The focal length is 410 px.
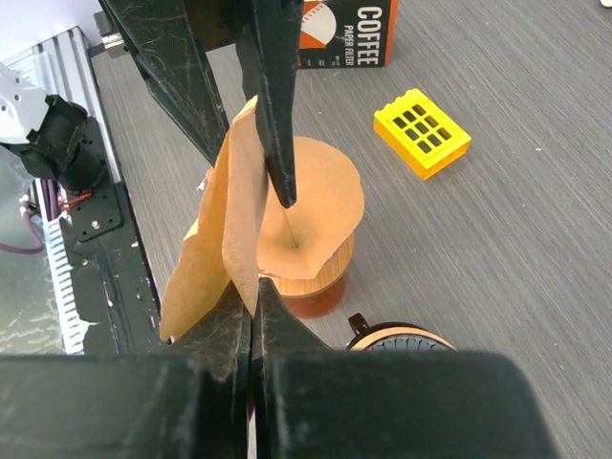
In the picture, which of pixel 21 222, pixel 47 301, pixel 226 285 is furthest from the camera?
pixel 21 222

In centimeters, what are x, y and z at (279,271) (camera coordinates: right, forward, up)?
(-1.8, 27.5, -2.8)

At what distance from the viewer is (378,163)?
53.6cm

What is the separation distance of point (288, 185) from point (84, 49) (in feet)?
2.242

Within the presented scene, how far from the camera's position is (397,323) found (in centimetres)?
38.7

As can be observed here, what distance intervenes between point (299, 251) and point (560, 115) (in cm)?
42.6

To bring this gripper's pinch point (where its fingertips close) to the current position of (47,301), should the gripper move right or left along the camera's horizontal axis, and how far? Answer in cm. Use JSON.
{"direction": "left", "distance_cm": 32.1}

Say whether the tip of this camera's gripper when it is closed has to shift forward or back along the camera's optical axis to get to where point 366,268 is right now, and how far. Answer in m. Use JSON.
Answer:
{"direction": "forward", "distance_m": 0.341}

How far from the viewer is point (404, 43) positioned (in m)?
0.599

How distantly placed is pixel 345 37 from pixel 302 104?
10.0 centimetres

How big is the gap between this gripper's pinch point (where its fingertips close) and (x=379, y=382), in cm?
11.7

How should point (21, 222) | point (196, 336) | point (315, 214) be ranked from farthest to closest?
point (21, 222)
point (315, 214)
point (196, 336)

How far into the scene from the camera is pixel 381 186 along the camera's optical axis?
1.719 ft

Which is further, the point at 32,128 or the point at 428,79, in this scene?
the point at 428,79

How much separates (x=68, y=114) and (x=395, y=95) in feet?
1.361

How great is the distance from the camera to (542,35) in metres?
0.577

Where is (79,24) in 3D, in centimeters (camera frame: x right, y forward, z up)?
(-39.7, 68.9, 36.2)

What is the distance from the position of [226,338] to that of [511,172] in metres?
0.507

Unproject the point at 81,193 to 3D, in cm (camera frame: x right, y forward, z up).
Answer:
(-31.4, 54.8, 5.0)

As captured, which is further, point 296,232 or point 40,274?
point 40,274

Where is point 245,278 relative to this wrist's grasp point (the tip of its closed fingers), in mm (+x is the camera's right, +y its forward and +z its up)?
(2, -35, 6)

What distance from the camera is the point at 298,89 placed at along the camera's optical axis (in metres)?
0.591

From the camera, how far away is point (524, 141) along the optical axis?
526 mm

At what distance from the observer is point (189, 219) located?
1.750ft

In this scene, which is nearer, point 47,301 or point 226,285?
point 226,285

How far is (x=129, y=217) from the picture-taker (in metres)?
0.541

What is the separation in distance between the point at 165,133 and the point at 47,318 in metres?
0.301
